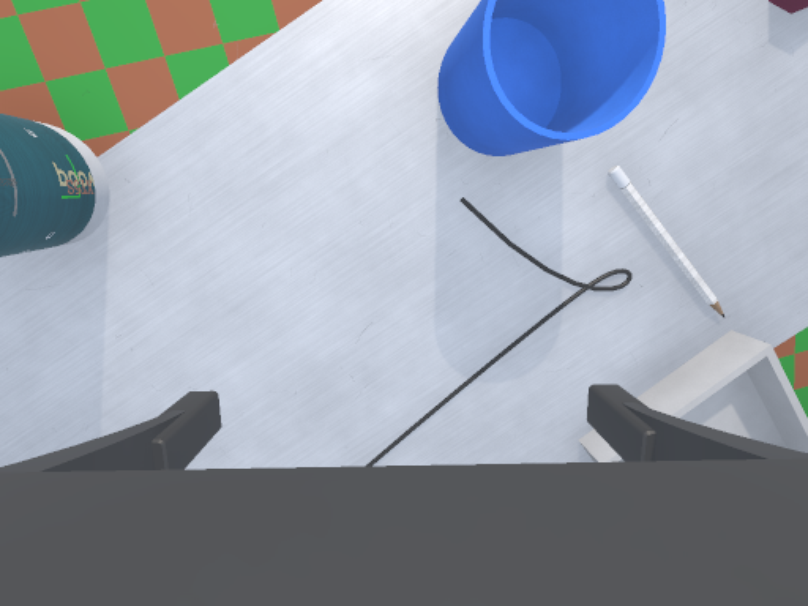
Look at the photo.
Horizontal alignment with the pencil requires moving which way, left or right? right
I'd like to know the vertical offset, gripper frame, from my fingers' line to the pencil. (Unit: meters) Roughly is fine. up: 0.04 m
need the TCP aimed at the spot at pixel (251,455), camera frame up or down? down
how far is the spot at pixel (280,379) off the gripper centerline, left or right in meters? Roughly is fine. left: 0.08 m
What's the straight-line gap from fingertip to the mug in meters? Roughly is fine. about 0.24 m
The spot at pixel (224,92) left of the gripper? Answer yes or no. yes
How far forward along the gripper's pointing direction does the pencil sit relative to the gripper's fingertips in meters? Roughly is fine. about 0.19 m
